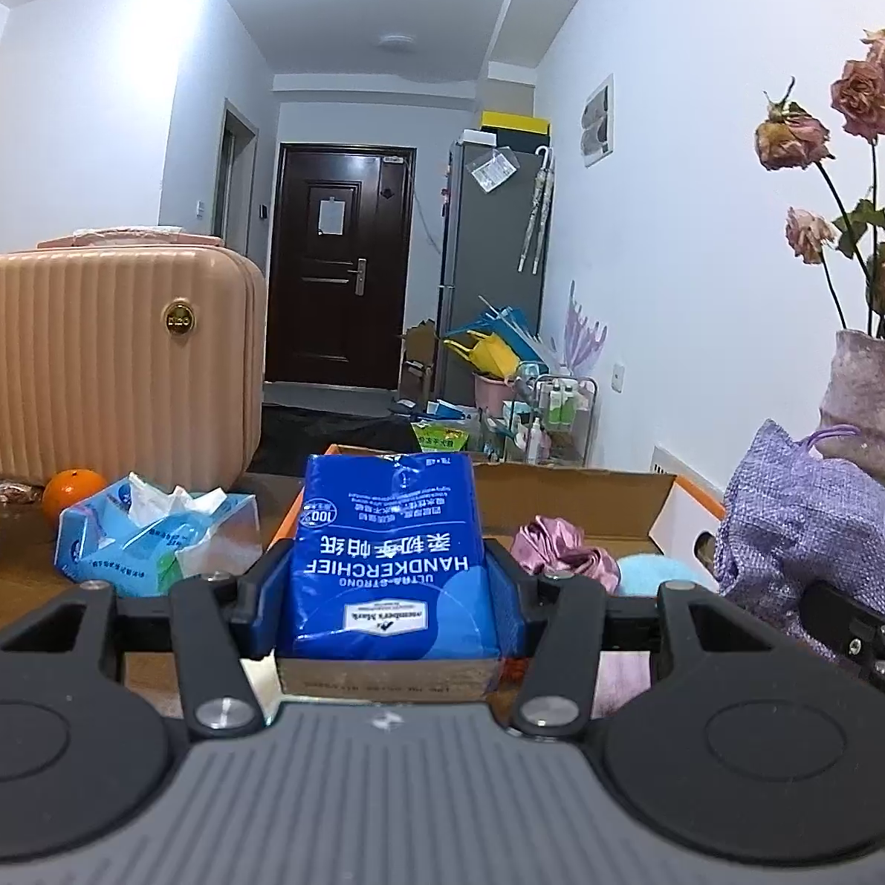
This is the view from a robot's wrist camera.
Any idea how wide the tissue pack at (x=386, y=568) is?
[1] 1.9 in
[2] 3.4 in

1

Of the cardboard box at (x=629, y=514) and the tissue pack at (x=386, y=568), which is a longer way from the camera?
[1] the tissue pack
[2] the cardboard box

2

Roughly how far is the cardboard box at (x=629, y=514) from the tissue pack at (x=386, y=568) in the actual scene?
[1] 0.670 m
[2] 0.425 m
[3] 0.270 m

2

